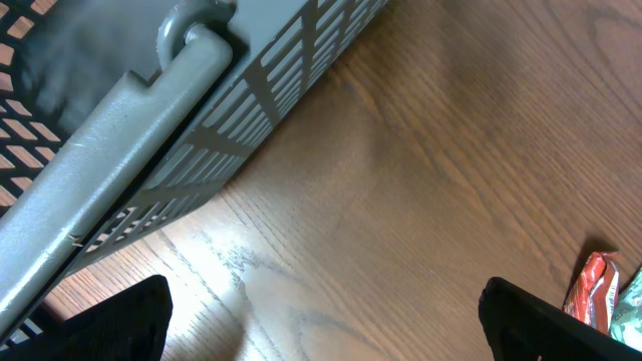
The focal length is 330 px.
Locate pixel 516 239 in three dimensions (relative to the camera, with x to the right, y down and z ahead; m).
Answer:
(0.209, 0.063, 0.351)

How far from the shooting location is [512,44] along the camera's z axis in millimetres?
356

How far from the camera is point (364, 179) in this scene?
13.76 inches

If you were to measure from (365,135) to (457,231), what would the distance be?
143 mm

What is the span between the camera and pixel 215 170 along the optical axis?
23.2 centimetres

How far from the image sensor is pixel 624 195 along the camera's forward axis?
0.35 m

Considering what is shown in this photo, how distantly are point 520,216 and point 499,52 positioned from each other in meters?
0.18

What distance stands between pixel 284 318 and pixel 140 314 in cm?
28.3

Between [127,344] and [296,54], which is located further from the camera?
[296,54]

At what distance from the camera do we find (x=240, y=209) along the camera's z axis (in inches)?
13.62

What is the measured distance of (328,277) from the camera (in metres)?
0.35

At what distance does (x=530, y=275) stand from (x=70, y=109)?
0.51 meters

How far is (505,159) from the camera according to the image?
35.3 cm

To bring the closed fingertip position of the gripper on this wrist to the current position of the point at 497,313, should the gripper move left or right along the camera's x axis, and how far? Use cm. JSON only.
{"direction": "right", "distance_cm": 4.8}

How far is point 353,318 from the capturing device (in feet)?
1.14

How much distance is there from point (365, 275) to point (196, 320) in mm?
186

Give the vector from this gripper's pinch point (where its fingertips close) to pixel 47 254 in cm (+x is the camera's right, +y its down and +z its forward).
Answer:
(-8.6, -1.1, 0.7)

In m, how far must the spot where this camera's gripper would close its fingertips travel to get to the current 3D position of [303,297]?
0.27

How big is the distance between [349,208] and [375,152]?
6.5cm

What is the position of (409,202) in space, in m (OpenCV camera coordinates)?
(0.093, 0.023, 0.350)

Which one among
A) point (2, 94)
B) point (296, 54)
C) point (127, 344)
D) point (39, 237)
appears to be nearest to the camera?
point (127, 344)

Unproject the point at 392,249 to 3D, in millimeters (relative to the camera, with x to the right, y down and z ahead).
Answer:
(74, 73, 349)

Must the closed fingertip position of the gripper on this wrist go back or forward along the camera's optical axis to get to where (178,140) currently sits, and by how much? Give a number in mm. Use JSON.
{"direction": "forward", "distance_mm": 27}

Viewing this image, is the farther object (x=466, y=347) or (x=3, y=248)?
(x=466, y=347)

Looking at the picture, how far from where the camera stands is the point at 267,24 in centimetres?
11.7

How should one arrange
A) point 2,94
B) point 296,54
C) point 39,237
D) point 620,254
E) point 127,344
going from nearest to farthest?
point 127,344
point 39,237
point 296,54
point 2,94
point 620,254

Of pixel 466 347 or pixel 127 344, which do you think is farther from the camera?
pixel 466 347
